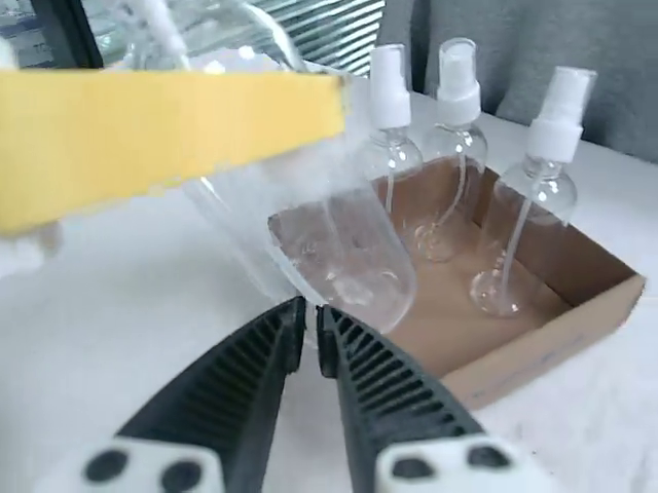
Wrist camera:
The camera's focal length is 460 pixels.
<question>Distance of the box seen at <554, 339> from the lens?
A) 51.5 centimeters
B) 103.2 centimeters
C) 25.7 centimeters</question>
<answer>C) 25.7 centimeters</answer>
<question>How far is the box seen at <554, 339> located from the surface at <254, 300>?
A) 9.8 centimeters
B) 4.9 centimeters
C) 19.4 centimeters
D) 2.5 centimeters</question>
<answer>C) 19.4 centimeters</answer>
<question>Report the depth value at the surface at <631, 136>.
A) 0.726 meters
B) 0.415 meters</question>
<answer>B) 0.415 meters</answer>
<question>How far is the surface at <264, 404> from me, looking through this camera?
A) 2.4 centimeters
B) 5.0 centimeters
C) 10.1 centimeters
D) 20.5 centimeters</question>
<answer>C) 10.1 centimeters</answer>
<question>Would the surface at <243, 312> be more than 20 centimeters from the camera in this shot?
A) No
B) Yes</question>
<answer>B) Yes</answer>
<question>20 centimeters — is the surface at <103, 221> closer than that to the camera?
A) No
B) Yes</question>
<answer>A) No</answer>
